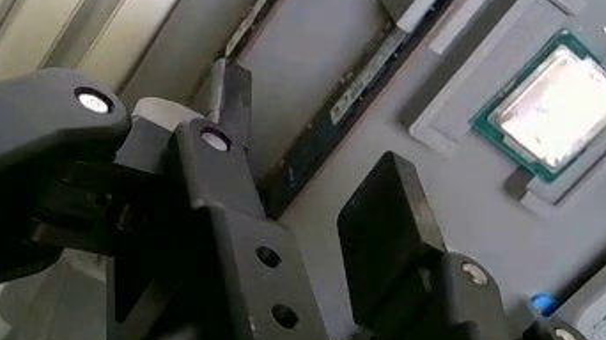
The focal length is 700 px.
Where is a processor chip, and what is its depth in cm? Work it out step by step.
Pixel: (562, 101)
Edges: (510, 155), (601, 64)
Span in the image = √((601 - 510)² + (155 - 64)²) = 129 px
Physical span ≈ 3.6 cm
Distance from the camera = focal length × physical span / span in the image = 700 × 3.6 / 129 = 19.5 cm
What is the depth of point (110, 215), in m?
0.115
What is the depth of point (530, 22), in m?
0.193
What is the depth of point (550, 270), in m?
0.251
